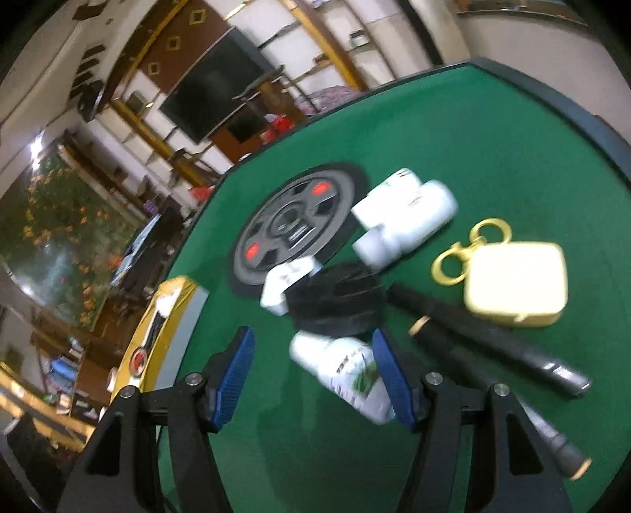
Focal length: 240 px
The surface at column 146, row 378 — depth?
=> 22.1 cm
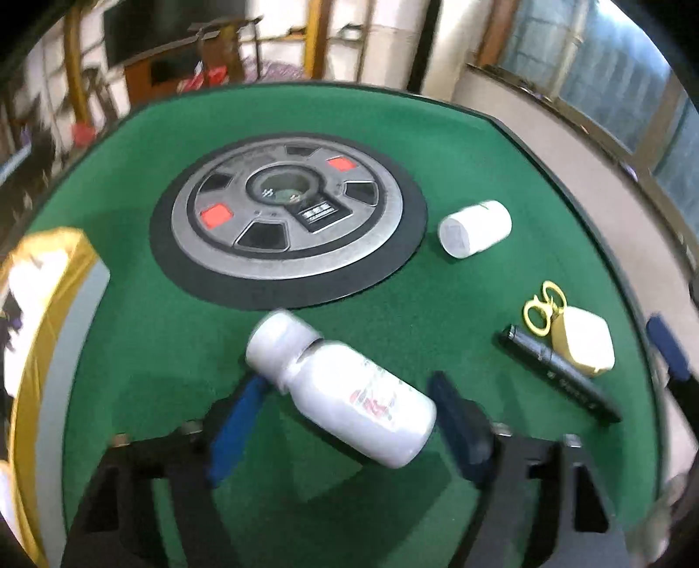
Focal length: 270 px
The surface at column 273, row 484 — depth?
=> 9.7 cm
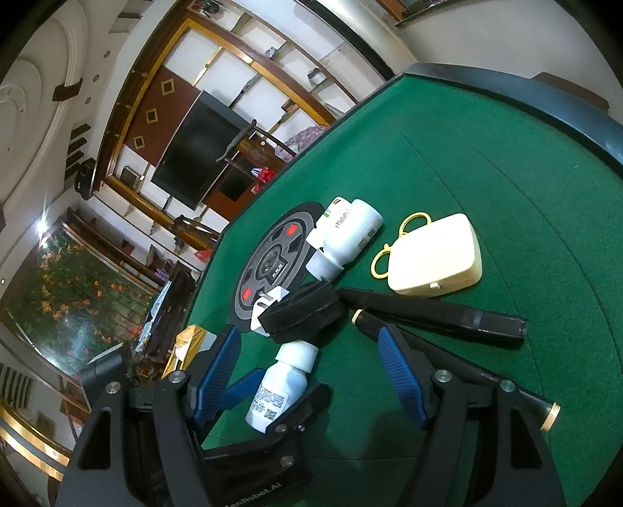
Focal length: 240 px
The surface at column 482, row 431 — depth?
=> 4.8 cm
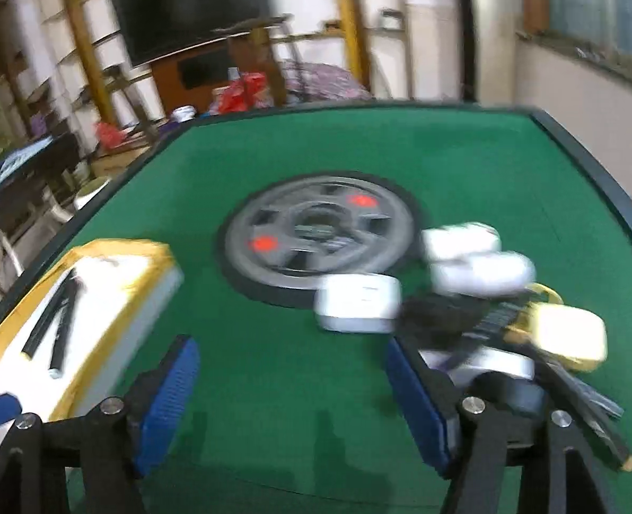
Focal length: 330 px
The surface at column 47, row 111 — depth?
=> 217.3 cm
